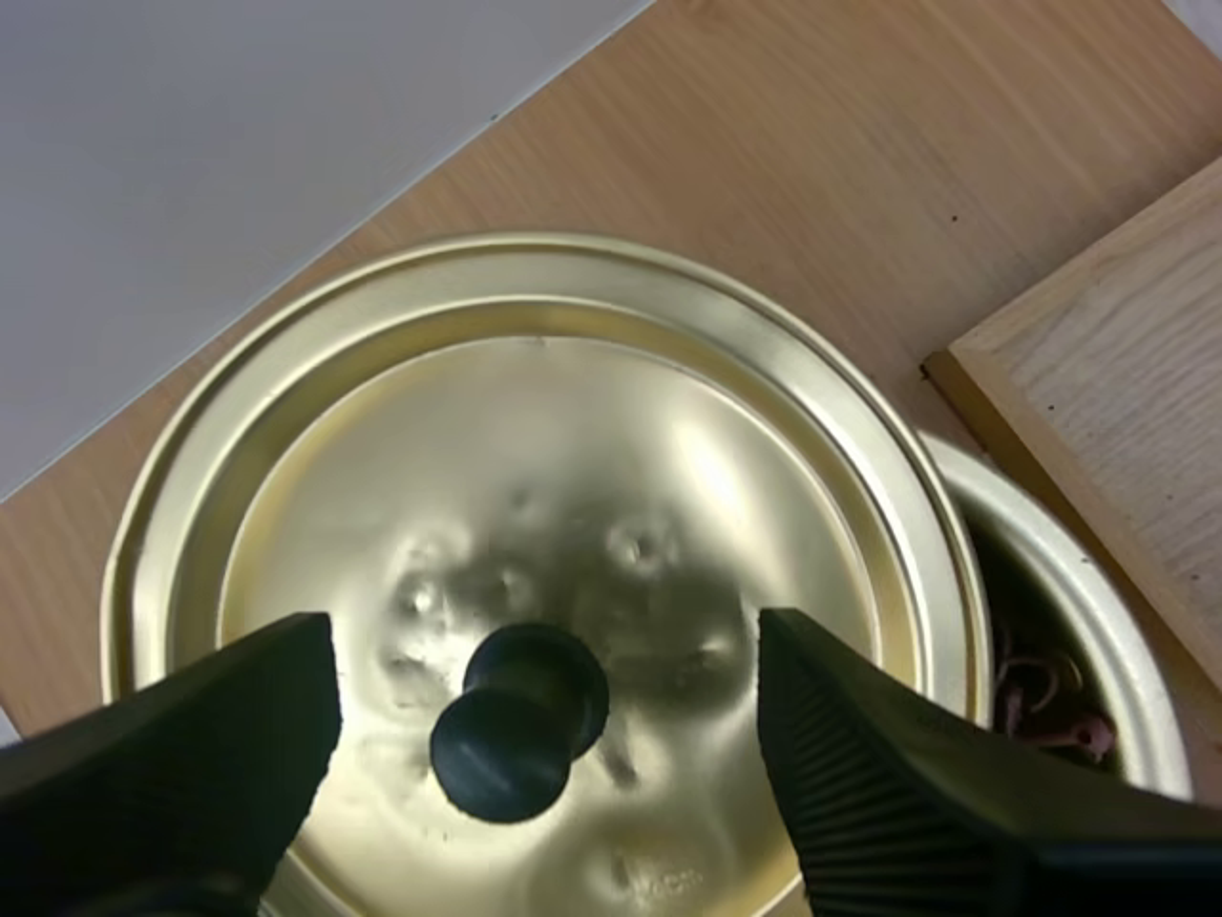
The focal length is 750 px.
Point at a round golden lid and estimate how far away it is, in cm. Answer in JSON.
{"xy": [579, 434], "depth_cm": 14.3}
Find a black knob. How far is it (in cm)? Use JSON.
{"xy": [527, 715], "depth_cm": 11.3}
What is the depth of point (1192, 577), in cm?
19.9
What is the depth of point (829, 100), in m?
0.233
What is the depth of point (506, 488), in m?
0.144
